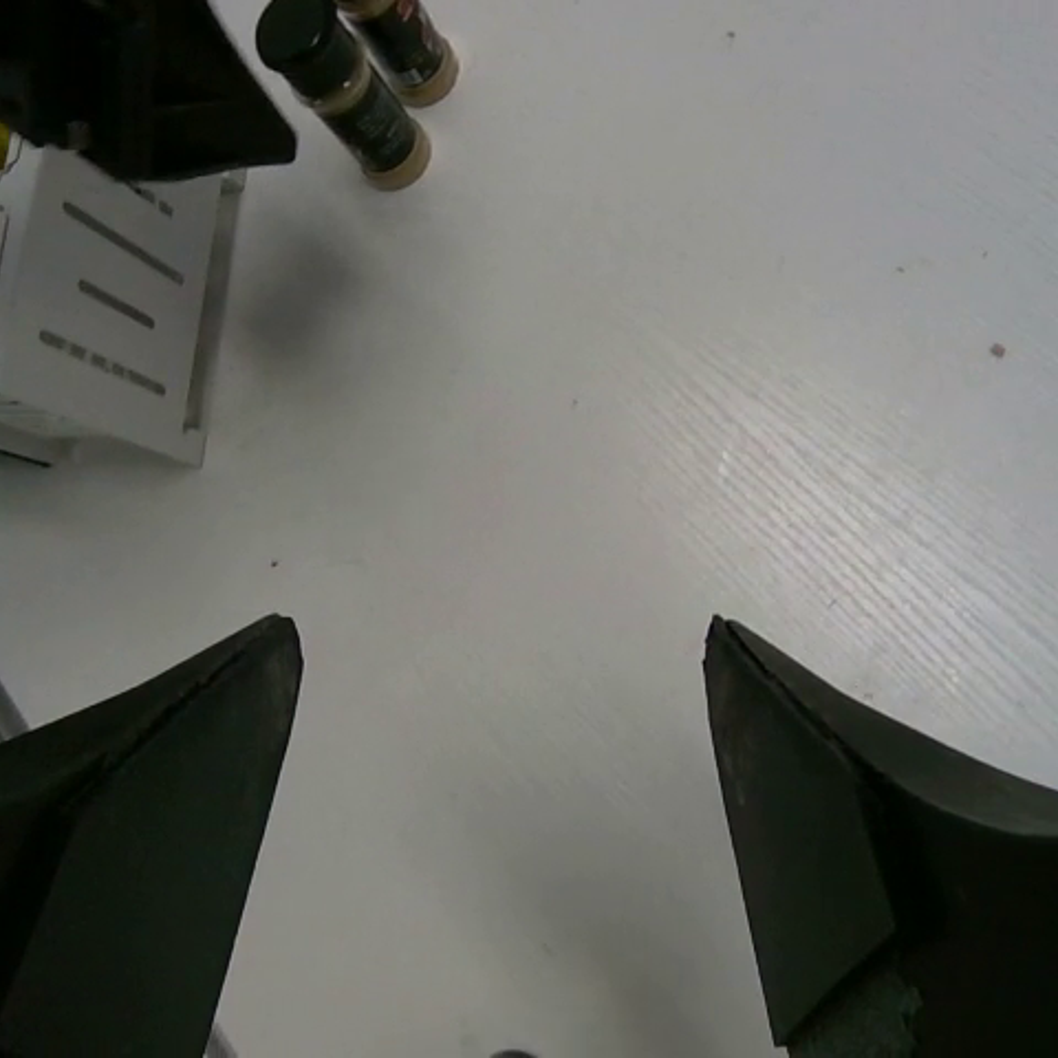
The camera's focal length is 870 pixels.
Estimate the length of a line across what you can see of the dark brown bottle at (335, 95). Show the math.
Actual size ~ 3.4 cm
Edges: (314, 111), (373, 69)
Size in the image = sqrt((373 - 314)**2 + (111 - 69)**2) = 72 px
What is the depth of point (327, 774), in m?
0.43
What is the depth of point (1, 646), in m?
0.51
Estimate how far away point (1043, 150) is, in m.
0.37
